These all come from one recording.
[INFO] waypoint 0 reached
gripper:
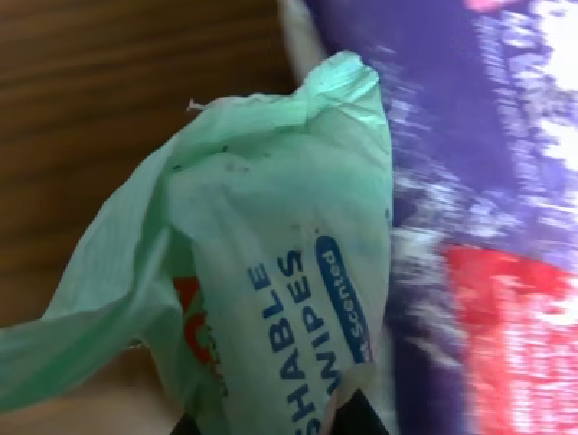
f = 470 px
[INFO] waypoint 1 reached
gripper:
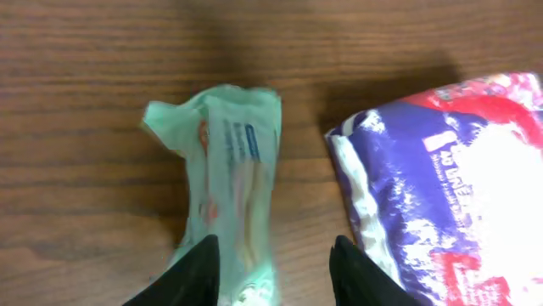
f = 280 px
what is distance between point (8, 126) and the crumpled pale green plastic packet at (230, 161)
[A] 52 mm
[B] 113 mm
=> B
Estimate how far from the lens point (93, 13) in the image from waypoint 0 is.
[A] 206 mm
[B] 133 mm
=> B
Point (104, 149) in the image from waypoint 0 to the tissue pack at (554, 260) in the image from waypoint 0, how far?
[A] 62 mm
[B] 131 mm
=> B
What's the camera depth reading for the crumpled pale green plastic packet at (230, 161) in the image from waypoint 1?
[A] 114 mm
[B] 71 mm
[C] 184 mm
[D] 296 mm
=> A
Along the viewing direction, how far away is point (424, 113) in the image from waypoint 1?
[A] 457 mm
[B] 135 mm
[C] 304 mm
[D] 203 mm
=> B
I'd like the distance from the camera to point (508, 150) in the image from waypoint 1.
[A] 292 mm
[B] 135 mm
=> B
